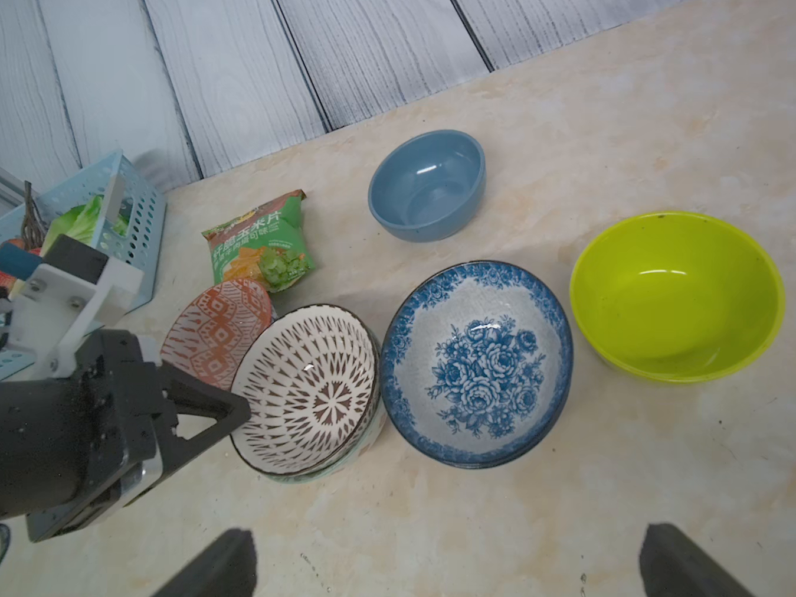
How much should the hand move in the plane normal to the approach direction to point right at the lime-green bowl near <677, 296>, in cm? The gripper should go 16.0 cm right and 3.1 cm down.
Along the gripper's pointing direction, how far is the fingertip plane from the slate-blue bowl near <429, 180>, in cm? About 35.1 cm.
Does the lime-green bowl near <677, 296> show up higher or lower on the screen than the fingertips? In the photo, the lime-green bowl near <677, 296> appears higher than the fingertips.
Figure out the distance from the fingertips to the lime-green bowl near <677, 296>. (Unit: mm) It measures 246 mm.
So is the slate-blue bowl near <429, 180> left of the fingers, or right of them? Confirmed: left.
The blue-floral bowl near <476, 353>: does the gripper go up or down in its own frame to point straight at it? It's down.
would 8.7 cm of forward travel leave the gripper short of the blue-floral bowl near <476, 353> yes
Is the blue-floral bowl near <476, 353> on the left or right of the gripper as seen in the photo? Looks like right.
